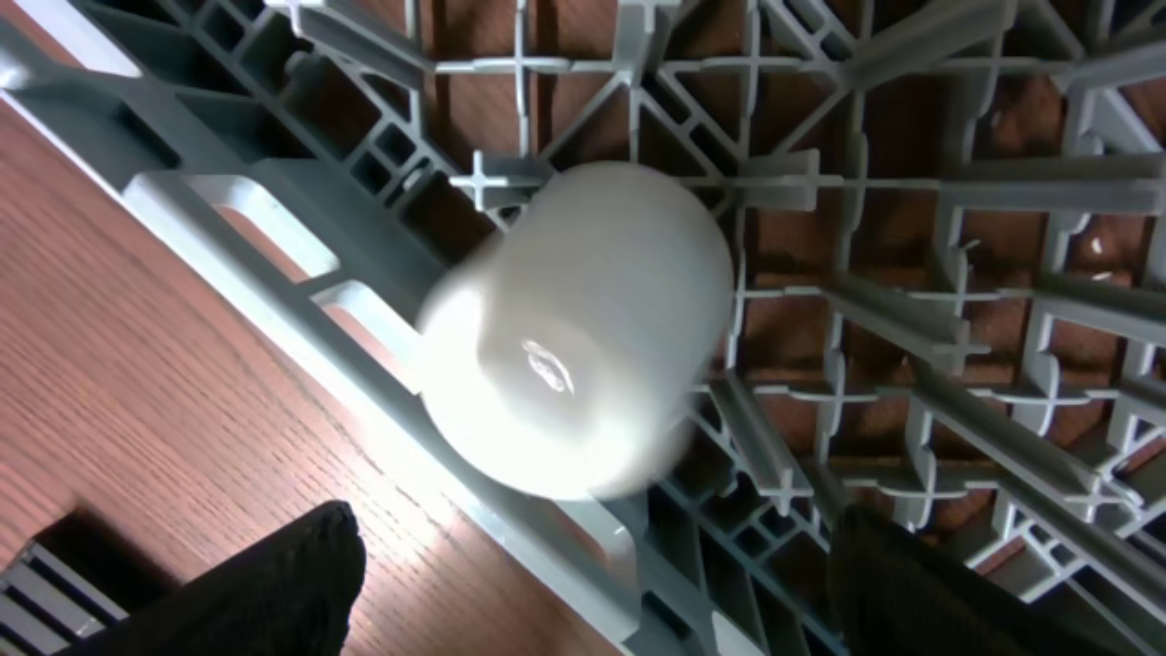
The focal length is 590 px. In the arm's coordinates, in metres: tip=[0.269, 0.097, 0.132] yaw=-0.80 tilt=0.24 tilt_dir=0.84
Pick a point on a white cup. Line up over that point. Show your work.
White cup: pixel (572, 321)
Where the gripper would land: (586, 442)
Gap right in the image ≈ -0.004 m
Gap up in the image ≈ 0.028 m
Image right, in the arm's axes = (cos(yaw), sin(yaw)) = (cos(-0.80), sin(-0.80)) = (0.697, -0.717)
Image up, in the arm's axes = (-sin(yaw), cos(yaw)) = (0.717, 0.697)
Move = gap right × image right + gap up × image up = -0.004 × (0.697, -0.717) + 0.028 × (0.717, 0.697) = (0.017, 0.022) m
Target = tip + move = (0.269, 0.097) + (0.017, 0.022) = (0.286, 0.119) m
Length of the move = √(0.017² + 0.022²) = 0.028 m
Lined up already (within 0.02 m)? 0.028 ≥ 0.02, so no
